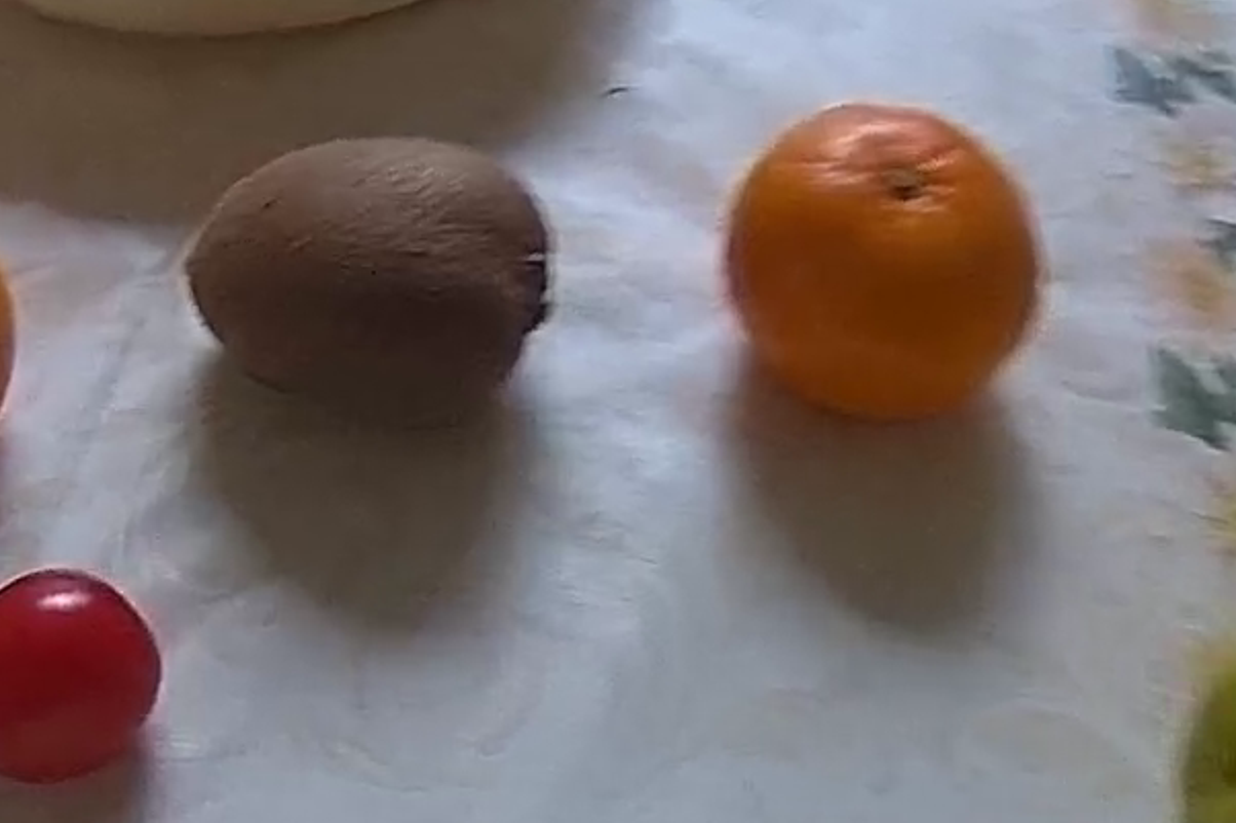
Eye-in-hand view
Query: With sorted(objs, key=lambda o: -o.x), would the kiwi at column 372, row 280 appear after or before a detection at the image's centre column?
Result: after
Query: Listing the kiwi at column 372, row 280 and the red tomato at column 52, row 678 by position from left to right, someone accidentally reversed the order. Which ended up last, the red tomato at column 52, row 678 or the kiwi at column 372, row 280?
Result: the red tomato
